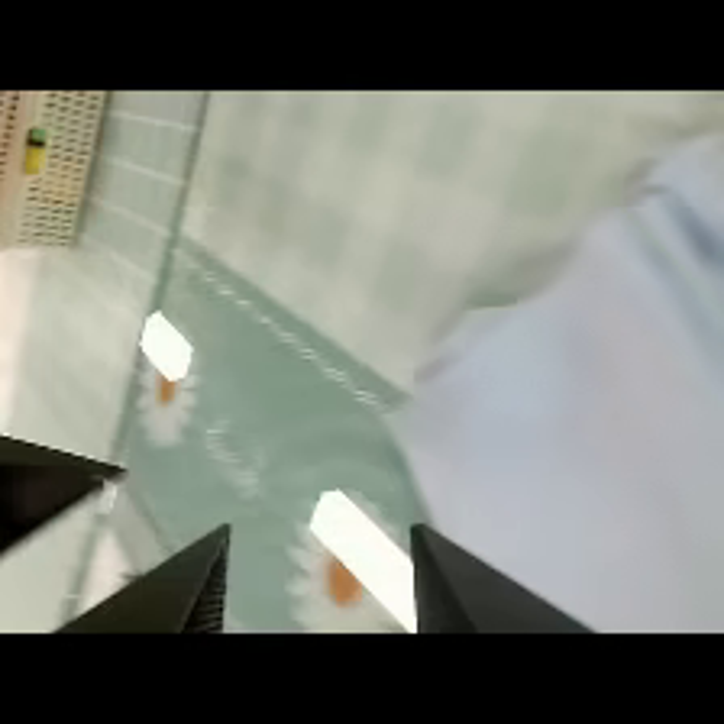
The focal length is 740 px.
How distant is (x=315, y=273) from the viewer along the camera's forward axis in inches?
20.54

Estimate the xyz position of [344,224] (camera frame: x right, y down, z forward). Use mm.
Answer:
(20, -119, 496)

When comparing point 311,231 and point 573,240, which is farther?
point 311,231

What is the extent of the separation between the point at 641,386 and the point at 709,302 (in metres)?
0.045

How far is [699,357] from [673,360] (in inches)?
0.42

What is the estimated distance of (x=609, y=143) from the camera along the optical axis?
34.2 cm

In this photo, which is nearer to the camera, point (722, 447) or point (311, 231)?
point (722, 447)

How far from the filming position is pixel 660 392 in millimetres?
325

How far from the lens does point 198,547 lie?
0.174 metres

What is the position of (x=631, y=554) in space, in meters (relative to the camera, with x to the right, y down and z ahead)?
(0.144, 0.069, 0.337)

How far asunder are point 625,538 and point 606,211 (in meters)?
0.151

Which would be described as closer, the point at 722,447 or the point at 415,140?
the point at 722,447

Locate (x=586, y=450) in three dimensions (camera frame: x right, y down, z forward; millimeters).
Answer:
(130, 23, 354)

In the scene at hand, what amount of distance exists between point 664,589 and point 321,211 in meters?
0.323

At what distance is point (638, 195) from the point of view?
0.332 m

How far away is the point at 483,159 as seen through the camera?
0.401 m

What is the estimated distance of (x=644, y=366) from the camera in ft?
1.084

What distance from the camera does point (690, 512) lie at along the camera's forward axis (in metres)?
0.317

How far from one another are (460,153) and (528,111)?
47 millimetres

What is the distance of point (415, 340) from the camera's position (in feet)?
1.459

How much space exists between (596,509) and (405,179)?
225 mm
